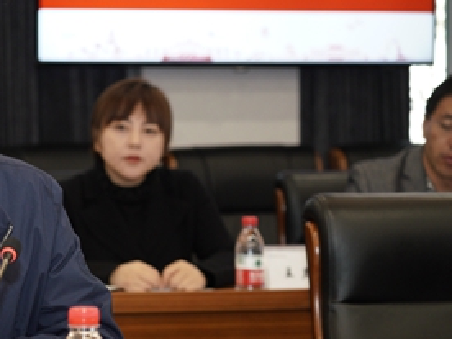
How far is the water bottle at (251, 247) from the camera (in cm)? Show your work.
Edge pixels: (249, 215), (249, 289)
Physical size ≈ 16.2 cm
Apparent size = 289 - 215 = 74 px
Focal length ≈ 1980 px
Depth = focal length * physical size / apparent size = 1980 * 16.2 / 74 = 433.5 cm
